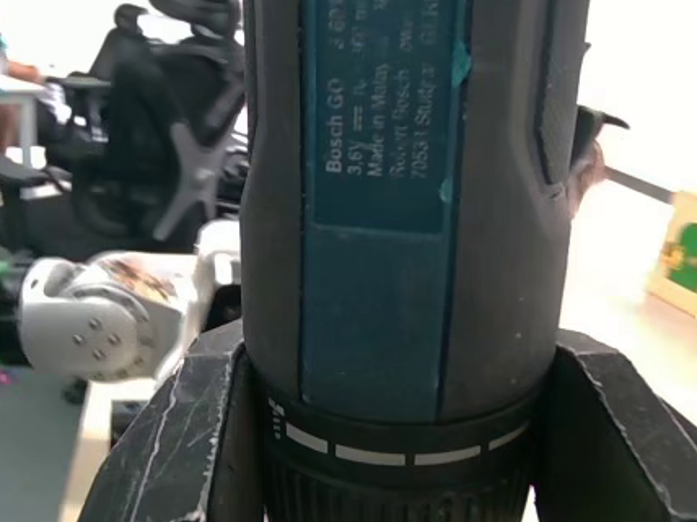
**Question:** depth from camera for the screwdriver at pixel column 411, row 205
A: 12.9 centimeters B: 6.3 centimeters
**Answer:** B: 6.3 centimeters

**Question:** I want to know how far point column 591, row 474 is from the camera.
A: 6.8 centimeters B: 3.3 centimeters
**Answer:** A: 6.8 centimeters

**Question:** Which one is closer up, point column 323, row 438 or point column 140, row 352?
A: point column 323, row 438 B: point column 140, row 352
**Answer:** A: point column 323, row 438

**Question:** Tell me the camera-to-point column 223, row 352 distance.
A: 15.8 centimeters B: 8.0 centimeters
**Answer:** B: 8.0 centimeters

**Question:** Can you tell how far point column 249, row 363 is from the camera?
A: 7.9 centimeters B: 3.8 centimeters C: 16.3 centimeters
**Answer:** A: 7.9 centimeters

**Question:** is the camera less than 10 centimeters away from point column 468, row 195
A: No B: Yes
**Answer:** B: Yes

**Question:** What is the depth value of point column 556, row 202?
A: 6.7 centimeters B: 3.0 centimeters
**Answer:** A: 6.7 centimeters

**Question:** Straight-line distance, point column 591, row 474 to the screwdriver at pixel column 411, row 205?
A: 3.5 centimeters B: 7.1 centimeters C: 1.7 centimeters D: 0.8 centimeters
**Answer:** A: 3.5 centimeters

